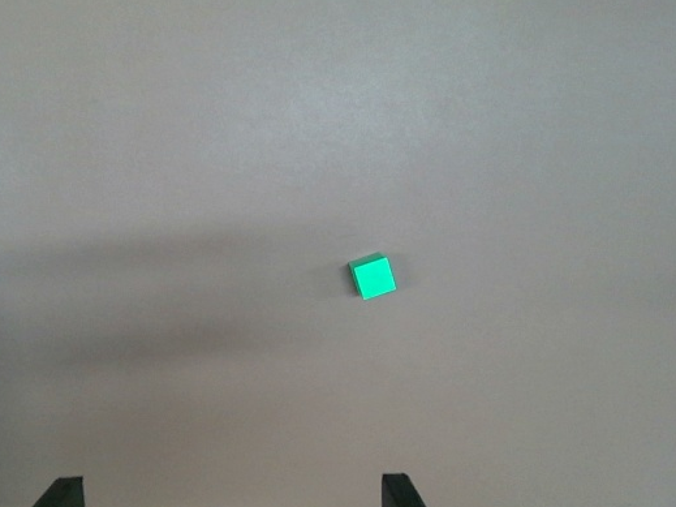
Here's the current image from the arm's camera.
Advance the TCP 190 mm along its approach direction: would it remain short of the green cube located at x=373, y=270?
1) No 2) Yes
2
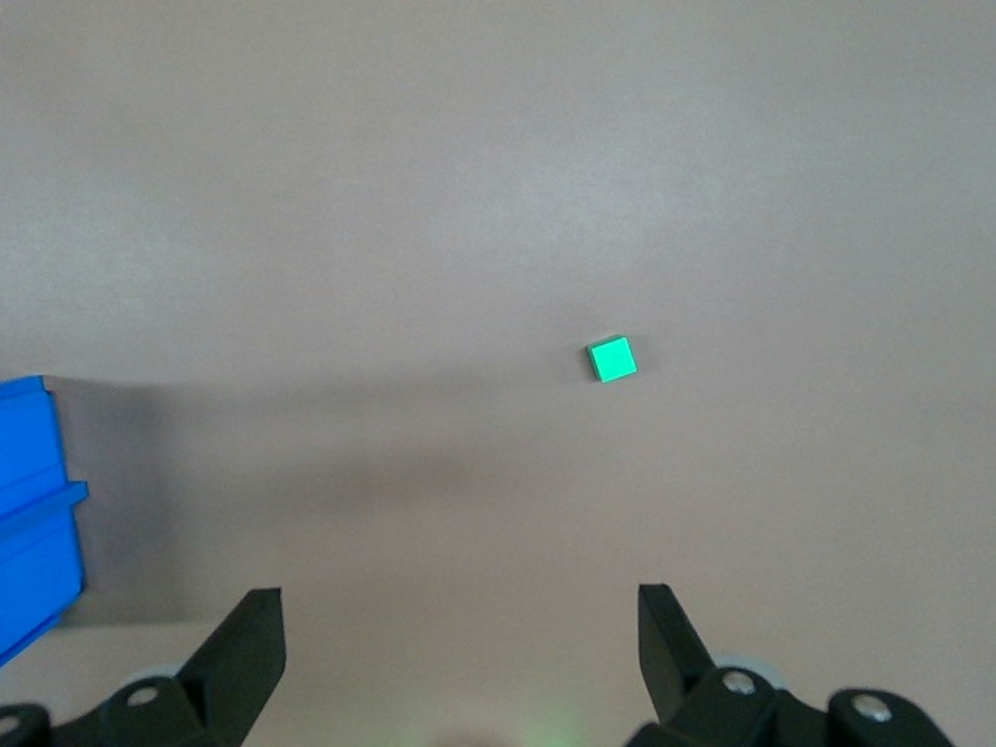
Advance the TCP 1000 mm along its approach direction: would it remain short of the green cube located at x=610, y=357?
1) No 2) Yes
1
